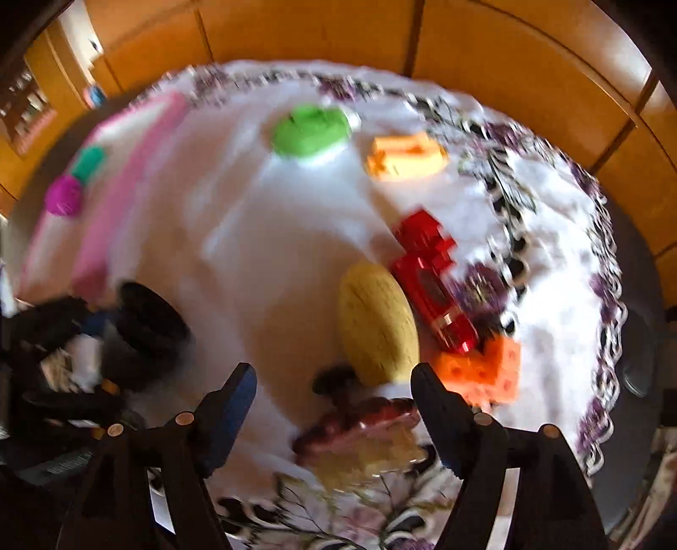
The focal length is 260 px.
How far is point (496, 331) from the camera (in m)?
0.156
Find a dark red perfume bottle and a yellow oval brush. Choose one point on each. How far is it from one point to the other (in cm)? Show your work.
Dark red perfume bottle: at (363, 427), depth: about 10.9 cm
Yellow oval brush: at (376, 322), depth: about 13.6 cm
Gap in the image plane: about 4.8 cm
Depth gap = 13.6 - 10.9 = 2.7 cm
Straight-line distance = sqrt(gap in the image plane^2 + depth gap^2) = sqrt(4.8^2 + 2.7^2) = 5.5 cm
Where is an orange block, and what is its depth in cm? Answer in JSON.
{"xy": [482, 372], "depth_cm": 13.0}
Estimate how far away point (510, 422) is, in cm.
13.5
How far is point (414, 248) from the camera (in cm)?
16.8
